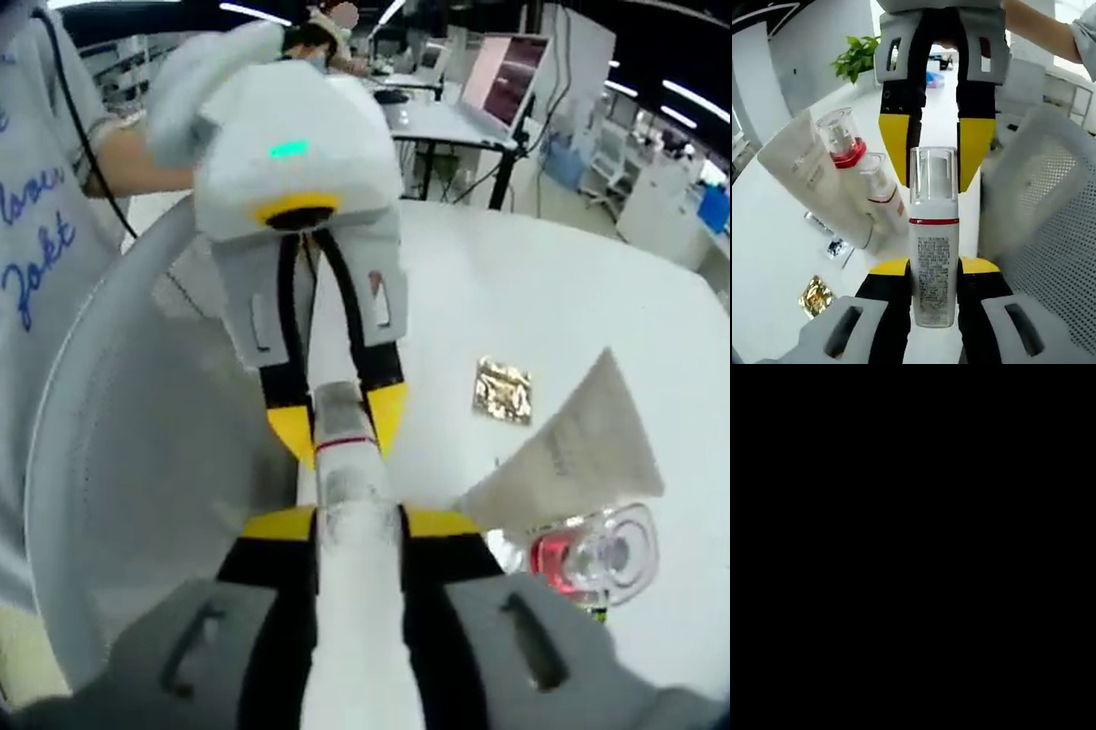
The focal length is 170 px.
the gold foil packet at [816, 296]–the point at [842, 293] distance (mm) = 47
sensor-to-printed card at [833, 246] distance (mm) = 223
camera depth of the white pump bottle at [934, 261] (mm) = 87
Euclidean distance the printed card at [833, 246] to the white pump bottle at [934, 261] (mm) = 200
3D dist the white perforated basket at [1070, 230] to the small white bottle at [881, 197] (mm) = 185
